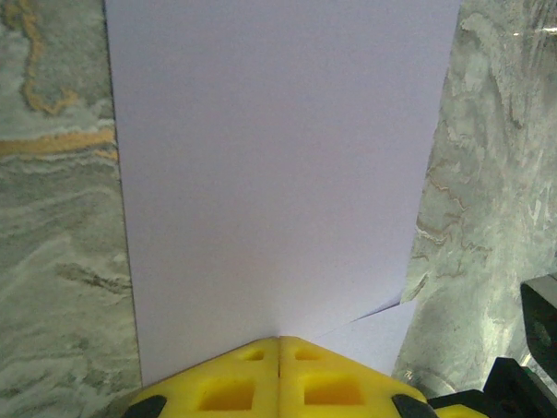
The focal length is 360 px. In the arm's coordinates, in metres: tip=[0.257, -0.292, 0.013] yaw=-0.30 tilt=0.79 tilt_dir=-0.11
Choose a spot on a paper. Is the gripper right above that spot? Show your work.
Paper: at (278, 119)
Where the gripper would land: (272, 355)
Error right in the picture ≈ 0.001 m
Error up in the picture ≈ 0.059 m
Picture right, in the arm's axes = (cos(yaw), sin(yaw)) = (cos(-0.30), sin(-0.30)) = (0.955, -0.296)
Picture up, in the arm's axes = (-sin(yaw), cos(yaw)) = (0.296, 0.955)
Move = error right × picture right + error up × picture up = 0.001 × (0.955, -0.296) + 0.059 × (0.296, 0.955) = (0.018, 0.056) m
Goal = tip + move = (0.257, -0.292) + (0.018, 0.056) = (0.275, -0.236) m
Distance to move = √(0.018² + 0.056²) = 0.059 m
Lined up (within 0.02 m)? 0.059 ≥ 0.02, so no
